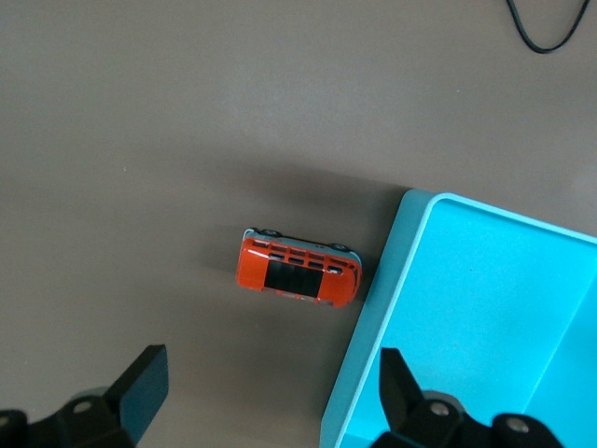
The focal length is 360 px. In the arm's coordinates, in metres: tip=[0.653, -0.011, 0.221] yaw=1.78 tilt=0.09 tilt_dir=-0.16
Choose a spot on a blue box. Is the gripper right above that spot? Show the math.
Blue box: at (483, 291)
Going straight down, the gripper lands at: (293, 252)
Error right in the picture ≈ 0.199 m
Error up in the picture ≈ -0.055 m
Picture right, in the arm's axes = (cos(yaw), sin(yaw)) = (cos(1.78), sin(1.78)) = (-0.208, 0.978)
Picture up, in the arm's axes = (-sin(yaw), cos(yaw)) = (-0.978, -0.208)
Move = error right × picture right + error up × picture up = 0.199 × (-0.208, 0.978) + (-0.055) × (-0.978, -0.208) = (0.012, 0.206) m
Goal = tip + move = (0.653, -0.011) + (0.012, 0.206) = (0.665, 0.195) m
Length of the move = √(0.012² + 0.206²) = 0.206 m
Lined up (within 0.02 m)? 0.206 ≥ 0.02, so no
